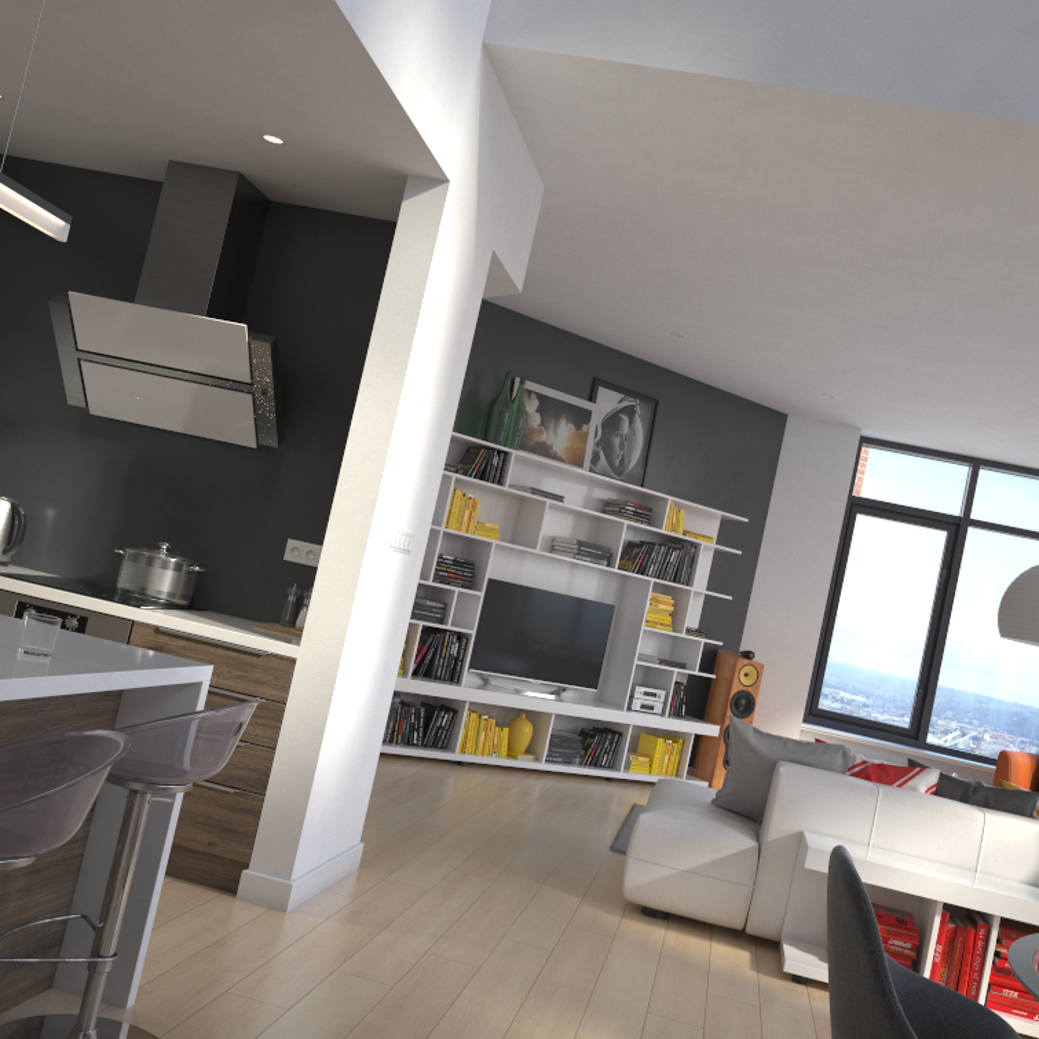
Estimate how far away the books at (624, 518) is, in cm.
873.3
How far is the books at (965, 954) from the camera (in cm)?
452.0
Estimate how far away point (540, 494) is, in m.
8.229
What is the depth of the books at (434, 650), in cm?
785.6
